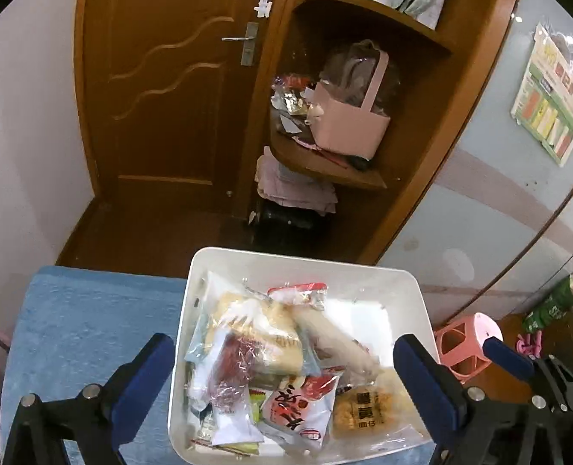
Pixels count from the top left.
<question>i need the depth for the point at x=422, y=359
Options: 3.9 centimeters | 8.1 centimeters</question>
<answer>8.1 centimeters</answer>
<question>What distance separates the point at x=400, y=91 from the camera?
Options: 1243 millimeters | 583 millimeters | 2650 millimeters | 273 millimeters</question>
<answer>583 millimeters</answer>
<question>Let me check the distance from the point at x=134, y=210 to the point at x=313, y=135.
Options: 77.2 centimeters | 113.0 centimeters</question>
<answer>113.0 centimeters</answer>
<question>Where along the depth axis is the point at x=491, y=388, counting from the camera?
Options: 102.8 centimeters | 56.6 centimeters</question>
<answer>102.8 centimeters</answer>
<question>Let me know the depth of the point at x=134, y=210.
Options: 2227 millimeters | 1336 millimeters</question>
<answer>1336 millimeters</answer>
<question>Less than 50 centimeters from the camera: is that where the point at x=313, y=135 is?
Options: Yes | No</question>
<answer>No</answer>
